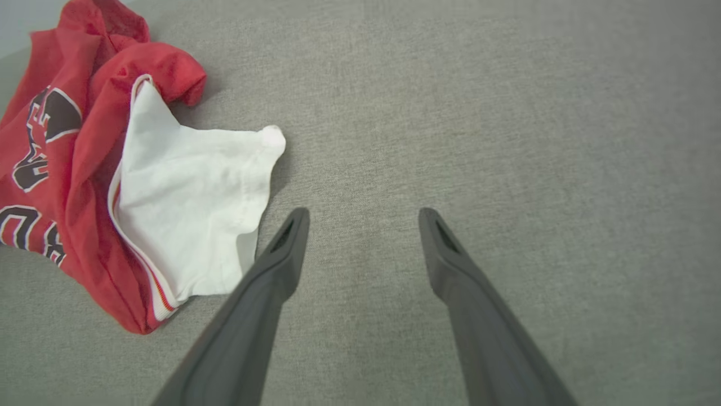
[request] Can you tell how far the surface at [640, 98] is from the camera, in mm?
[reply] ~167 mm
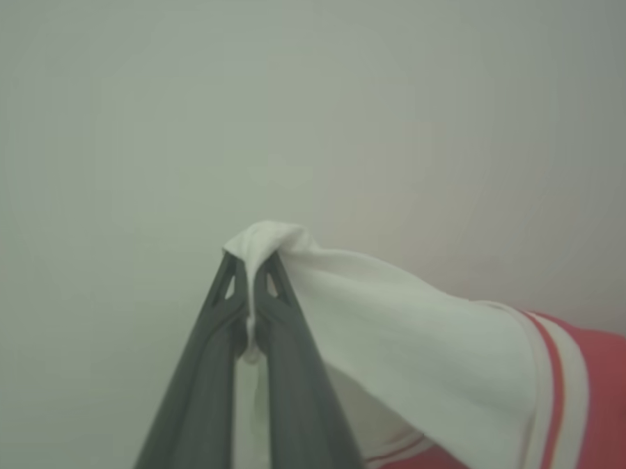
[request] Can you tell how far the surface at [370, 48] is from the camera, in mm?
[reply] ~203 mm
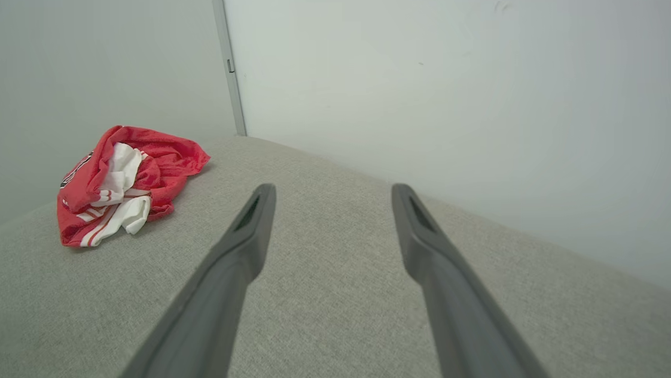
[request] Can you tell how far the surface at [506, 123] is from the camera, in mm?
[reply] ~459 mm
